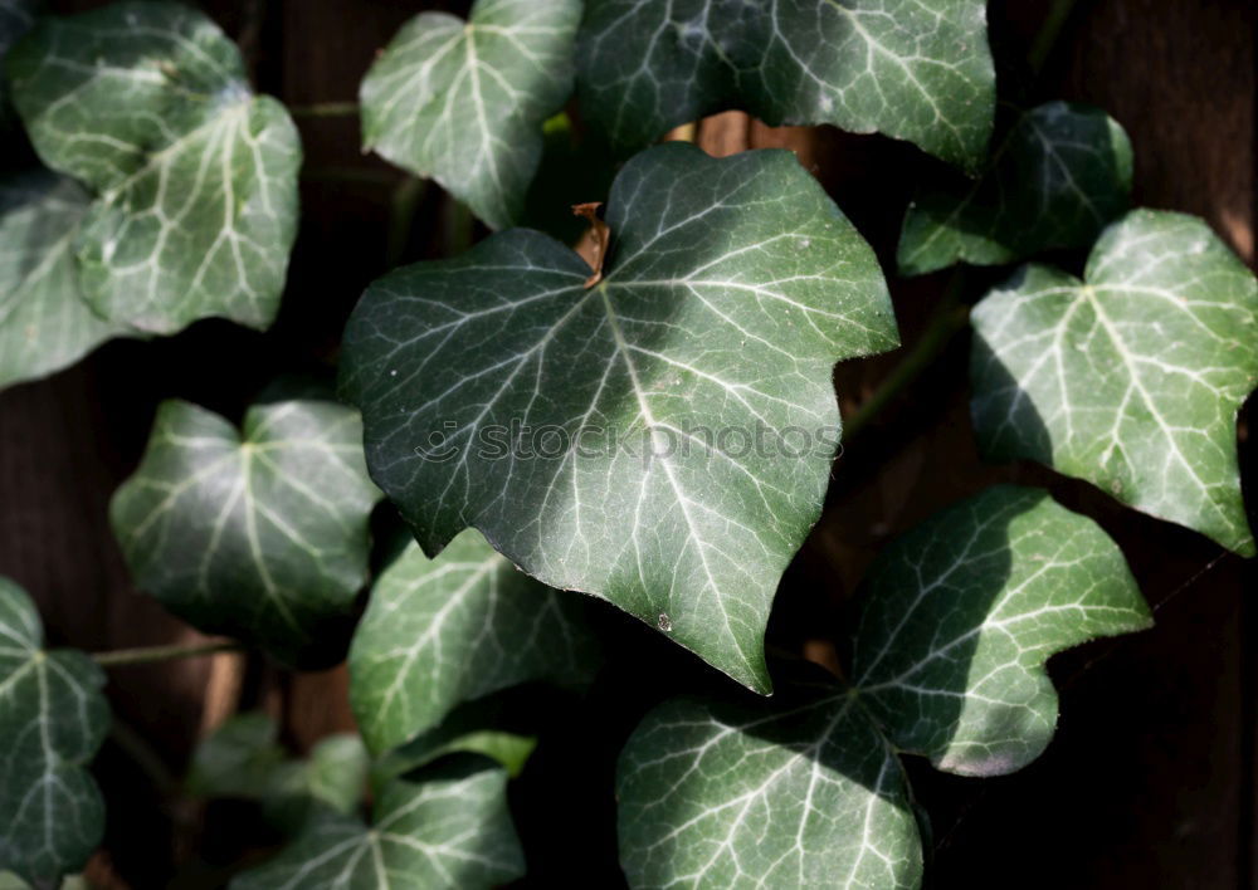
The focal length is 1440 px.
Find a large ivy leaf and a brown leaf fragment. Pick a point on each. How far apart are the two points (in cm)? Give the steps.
Large ivy leaf: pixel (632, 392), depth ≈ 15.6 cm
Brown leaf fragment: pixel (594, 239), depth ≈ 17.1 cm
Offset across the image ≈ 1.9 cm
Depth offset = 17.1 − 15.6 = 1.5 cm
Total distance = √(offset across the image² + depth offset²) = √(1.9² + 1.5²) = 2.4 cm
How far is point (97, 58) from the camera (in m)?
0.207
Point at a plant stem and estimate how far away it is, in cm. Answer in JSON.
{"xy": [917, 356], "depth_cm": 20.4}
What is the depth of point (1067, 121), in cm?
18.6
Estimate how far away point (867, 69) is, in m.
0.171
